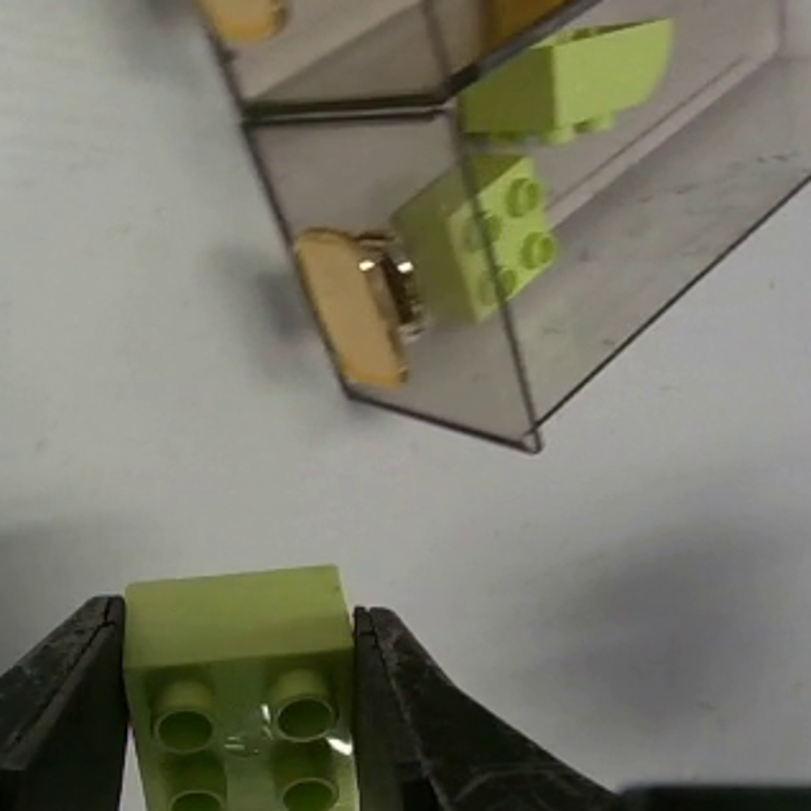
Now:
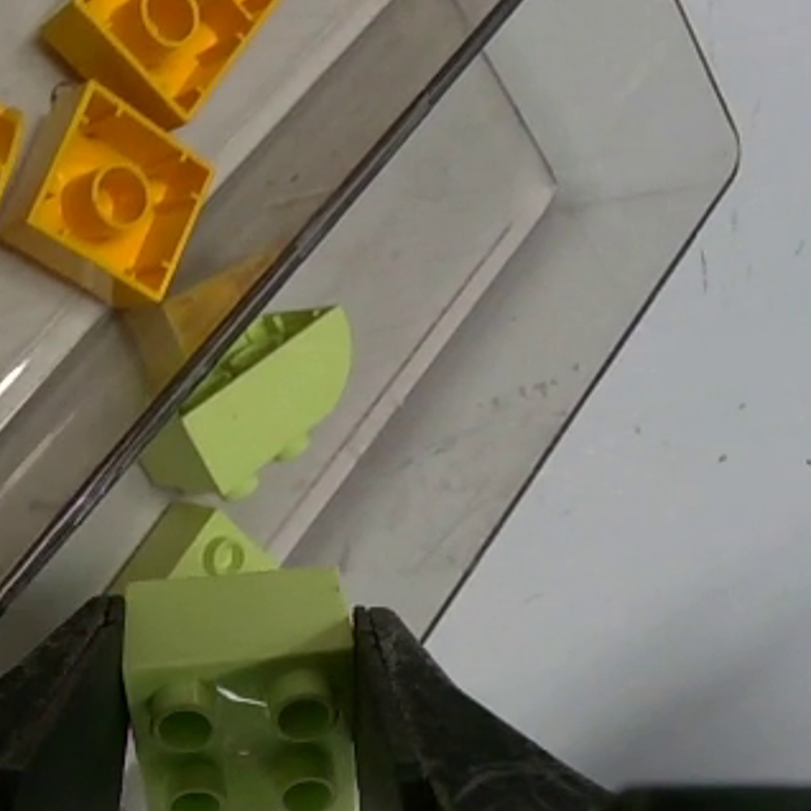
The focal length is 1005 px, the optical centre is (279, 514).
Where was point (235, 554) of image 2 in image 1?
[531, 199]
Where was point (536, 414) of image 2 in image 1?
[779, 171]
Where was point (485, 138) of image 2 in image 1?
out of view
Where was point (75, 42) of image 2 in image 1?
out of view
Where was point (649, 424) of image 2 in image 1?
[779, 285]
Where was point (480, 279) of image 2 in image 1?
[712, 91]
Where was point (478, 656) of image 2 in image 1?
[616, 415]
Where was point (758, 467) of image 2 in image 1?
out of view
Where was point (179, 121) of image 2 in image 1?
out of view
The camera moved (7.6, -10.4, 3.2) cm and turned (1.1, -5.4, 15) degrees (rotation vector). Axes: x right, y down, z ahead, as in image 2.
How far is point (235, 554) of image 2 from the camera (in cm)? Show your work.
In image 1: (531, 199)
Lens distortion: small
With the camera's turn undone = (531, 199) rotated by (-1.1, 5.4, -15) degrees = (541, 145)
Shift in y = 145 - 554 = -409 px
Pixels from centre = 145 - 514 = -369 px
Depth = (focal length * move down - pixels from centre * move ahead) / shift = (1005 * (-10.4) - (-369) * 3.2) / (-409) = (-10452 - (-1180.8)) / (-409) = -9271.2 / (-409) = 22.7 cm
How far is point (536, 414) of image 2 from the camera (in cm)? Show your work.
In image 1: (779, 171)
Lens distortion: small
With the camera's turn undone = (779, 171) rotated by (-1.1, 5.4, -15) degrees = (787, 41)
Shift in y = 41 - 414 = -373 px
Pixels from centre = 41 - 514 = -473 px
Depth = (focal length * move down - pixels from centre * move ahead) / shift = (1005 * (-10.4) - (-473) * 3.2) / (-373) = (-10452 - (-1513.6)) / (-373) = -8938.4 / (-373) = 24.0 cm
